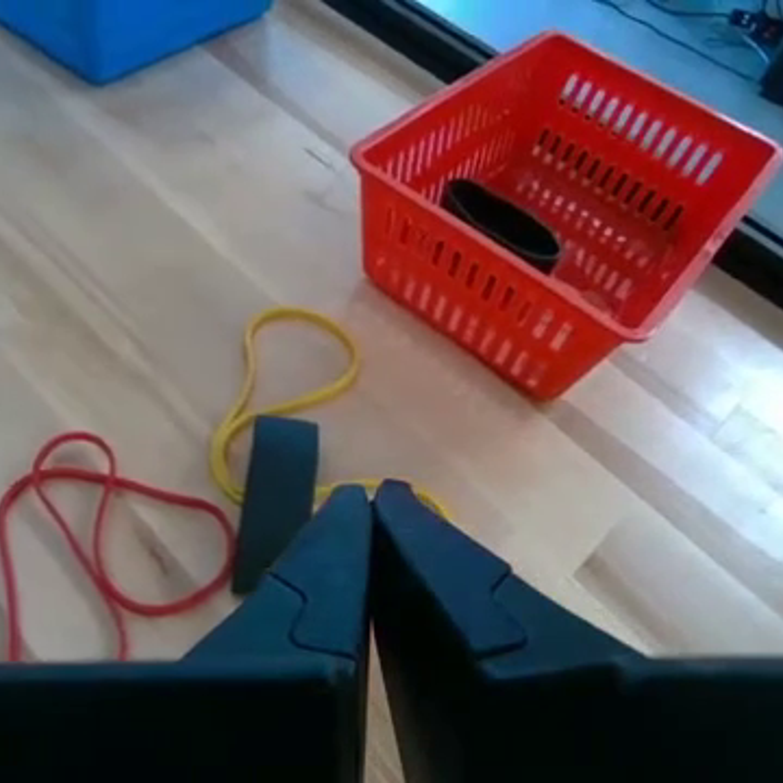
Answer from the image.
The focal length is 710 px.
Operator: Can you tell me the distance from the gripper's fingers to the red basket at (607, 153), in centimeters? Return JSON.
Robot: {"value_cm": 28}
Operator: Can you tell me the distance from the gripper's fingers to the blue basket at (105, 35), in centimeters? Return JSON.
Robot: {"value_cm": 29}
